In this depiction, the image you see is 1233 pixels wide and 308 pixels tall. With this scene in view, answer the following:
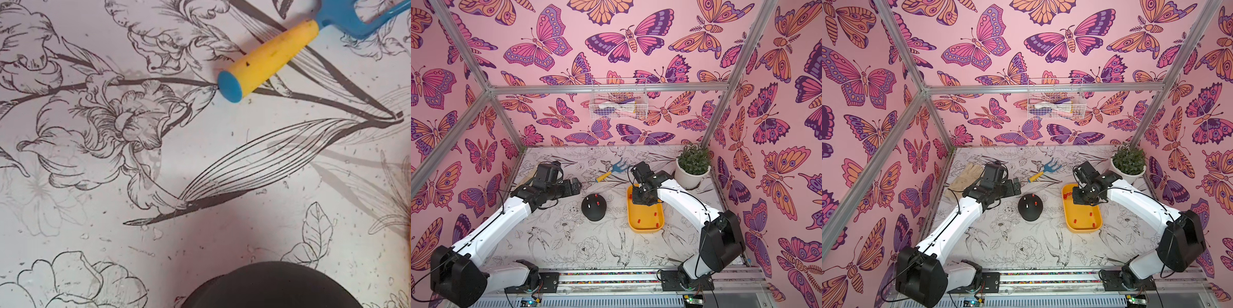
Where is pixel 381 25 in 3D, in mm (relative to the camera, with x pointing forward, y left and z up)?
(379, -168, 115)

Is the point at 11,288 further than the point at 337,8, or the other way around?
the point at 337,8

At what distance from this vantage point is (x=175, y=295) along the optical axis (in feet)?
0.867

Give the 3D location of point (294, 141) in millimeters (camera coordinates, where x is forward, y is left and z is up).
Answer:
(323, -72, 9)

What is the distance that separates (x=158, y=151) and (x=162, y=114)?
0.087 ft

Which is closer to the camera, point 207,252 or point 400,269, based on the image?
point 207,252

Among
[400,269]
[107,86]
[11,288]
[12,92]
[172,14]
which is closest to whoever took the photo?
[11,288]

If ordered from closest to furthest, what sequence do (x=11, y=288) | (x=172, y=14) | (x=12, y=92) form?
(x=11, y=288), (x=12, y=92), (x=172, y=14)

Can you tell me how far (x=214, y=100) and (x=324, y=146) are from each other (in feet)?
0.337

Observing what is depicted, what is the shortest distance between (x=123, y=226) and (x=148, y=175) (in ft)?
0.122

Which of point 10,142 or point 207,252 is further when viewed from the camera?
point 207,252

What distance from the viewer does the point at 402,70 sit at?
383mm

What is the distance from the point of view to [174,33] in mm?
304

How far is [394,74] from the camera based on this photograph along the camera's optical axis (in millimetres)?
378

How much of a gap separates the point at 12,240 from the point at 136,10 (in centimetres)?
17.3

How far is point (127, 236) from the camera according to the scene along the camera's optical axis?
0.262 m

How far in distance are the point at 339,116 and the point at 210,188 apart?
0.138 metres

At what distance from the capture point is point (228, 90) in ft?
0.979

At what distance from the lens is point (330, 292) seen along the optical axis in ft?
0.644

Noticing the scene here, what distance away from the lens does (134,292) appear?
0.255 m

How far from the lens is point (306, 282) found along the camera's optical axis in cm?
19.9

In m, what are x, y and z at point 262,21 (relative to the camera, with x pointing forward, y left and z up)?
(0.336, -0.048, 0.104)

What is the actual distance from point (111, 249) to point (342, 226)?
188 mm
